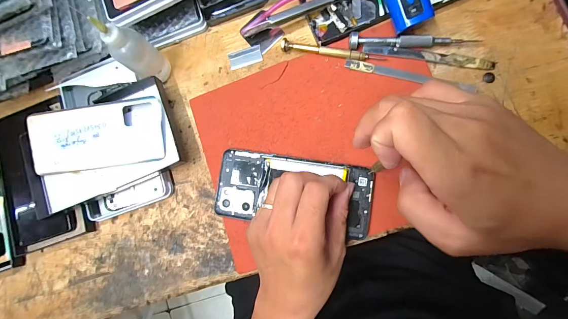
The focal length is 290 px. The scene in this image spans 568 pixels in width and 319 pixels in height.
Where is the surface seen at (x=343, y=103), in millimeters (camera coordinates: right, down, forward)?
(63, -59, 312)

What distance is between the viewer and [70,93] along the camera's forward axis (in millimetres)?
358

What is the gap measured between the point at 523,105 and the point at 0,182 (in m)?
0.588

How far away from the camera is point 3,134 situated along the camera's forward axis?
0.349 metres

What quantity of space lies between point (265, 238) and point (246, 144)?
11.5 centimetres

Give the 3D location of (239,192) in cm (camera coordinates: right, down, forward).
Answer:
(-4.8, 3.5, 31.2)

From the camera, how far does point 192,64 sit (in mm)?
346

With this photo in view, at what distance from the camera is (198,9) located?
0.331m

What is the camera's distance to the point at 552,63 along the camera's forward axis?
28.9 cm

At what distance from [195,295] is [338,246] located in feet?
2.964

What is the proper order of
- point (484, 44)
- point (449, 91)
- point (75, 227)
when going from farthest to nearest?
1. point (75, 227)
2. point (484, 44)
3. point (449, 91)

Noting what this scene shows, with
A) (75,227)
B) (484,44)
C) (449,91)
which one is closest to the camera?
(449,91)

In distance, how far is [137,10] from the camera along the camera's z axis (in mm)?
293

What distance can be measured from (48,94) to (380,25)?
1.340 feet

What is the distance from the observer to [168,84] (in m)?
0.348

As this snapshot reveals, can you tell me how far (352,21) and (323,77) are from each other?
0.224 feet

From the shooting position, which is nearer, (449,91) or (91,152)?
(449,91)

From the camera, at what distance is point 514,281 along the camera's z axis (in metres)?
0.683

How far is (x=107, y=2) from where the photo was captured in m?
0.295

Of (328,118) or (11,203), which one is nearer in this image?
(328,118)

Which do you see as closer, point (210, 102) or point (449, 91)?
point (449, 91)

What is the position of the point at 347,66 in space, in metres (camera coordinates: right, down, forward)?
(0.068, -0.099, 0.314)

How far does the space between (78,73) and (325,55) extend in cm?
29.3
